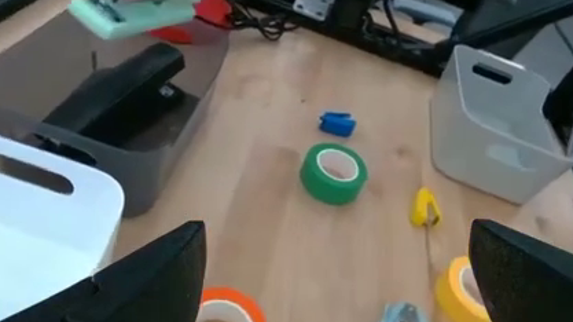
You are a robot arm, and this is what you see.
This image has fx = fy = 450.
How wide do my fingers need to spread to hold the green tape roll? No need to be exact. -> 59 mm
The green tape roll at (333, 171) and the yellow tape at (458, 292): distance? No need to be exact. -> 154 mm
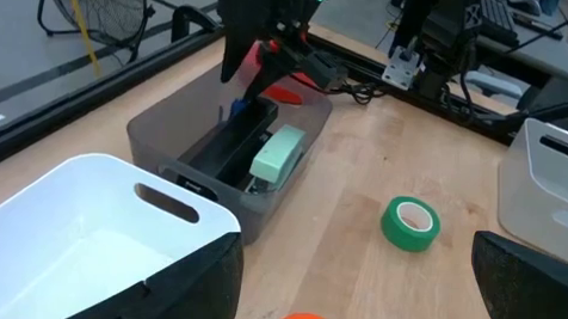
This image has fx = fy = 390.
How wide do my fingers need to spread to hold the green tape? No need to be exact. -> 58 mm
